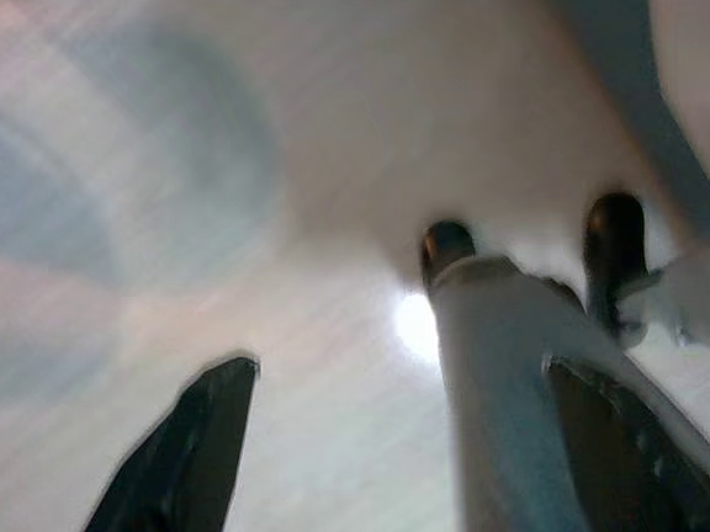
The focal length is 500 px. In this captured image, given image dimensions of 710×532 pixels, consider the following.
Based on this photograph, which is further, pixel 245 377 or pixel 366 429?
pixel 366 429

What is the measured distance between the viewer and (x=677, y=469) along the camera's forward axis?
0.233 ft

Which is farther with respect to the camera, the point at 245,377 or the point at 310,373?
the point at 310,373

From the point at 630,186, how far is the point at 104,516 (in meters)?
0.655

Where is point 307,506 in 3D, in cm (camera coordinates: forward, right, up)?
(65.1, -6.2, -31.5)

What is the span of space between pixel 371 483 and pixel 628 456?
618mm

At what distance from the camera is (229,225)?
62.8 centimetres

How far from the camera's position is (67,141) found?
634 mm

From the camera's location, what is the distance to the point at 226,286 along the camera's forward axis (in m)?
0.634

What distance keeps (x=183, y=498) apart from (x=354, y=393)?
1.879 ft

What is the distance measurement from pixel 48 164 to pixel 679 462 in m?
0.726

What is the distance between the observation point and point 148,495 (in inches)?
2.68

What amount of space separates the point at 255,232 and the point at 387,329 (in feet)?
0.667

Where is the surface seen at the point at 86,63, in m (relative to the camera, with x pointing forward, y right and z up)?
(0.626, -0.328, 0.248)

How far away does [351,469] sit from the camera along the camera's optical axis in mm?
641

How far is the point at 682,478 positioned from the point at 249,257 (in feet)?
1.934

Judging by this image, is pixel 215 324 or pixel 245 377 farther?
pixel 215 324

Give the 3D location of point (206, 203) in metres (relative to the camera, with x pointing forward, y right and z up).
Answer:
(0.628, -0.183, 0.077)

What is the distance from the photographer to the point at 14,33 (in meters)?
0.626

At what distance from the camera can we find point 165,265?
0.637 m

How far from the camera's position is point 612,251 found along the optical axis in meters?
0.538
